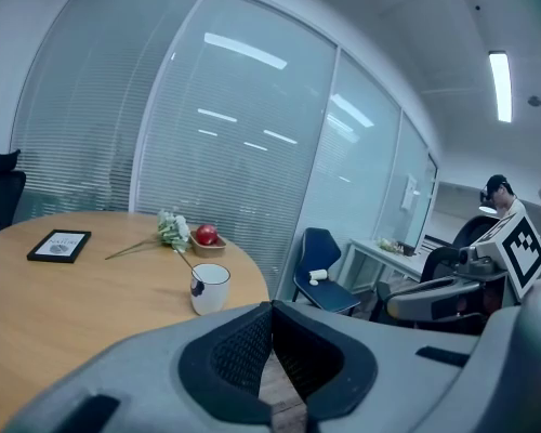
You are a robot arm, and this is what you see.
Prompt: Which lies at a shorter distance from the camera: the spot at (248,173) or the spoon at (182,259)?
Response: The spoon at (182,259)

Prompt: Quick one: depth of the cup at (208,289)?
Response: 26.7cm

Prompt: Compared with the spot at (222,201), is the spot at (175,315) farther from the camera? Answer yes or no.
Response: No

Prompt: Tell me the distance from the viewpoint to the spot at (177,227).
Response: 52.7cm

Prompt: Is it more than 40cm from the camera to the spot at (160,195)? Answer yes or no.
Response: Yes

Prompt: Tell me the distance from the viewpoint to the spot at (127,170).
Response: 69.6cm

